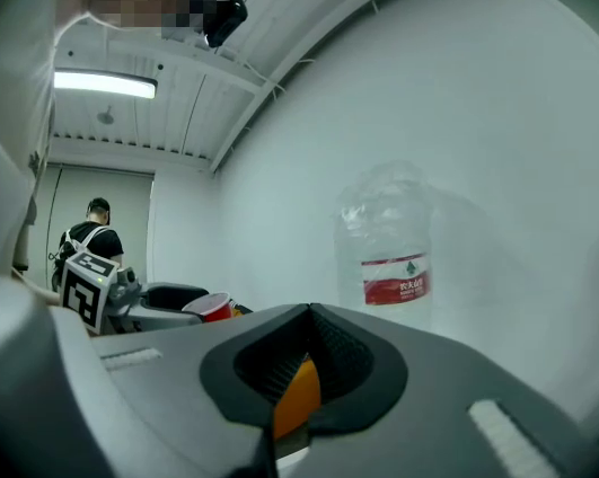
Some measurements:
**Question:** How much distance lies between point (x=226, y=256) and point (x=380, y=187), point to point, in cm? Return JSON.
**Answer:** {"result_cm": 230}

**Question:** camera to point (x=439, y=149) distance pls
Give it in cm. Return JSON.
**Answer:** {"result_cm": 46}

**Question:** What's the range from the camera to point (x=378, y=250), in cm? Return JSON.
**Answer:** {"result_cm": 35}

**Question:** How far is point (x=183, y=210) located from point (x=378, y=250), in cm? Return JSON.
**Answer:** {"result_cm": 296}

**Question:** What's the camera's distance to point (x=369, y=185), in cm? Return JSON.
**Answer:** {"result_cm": 38}

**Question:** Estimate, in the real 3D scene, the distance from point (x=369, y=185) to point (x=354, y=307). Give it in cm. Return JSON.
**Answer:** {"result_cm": 30}

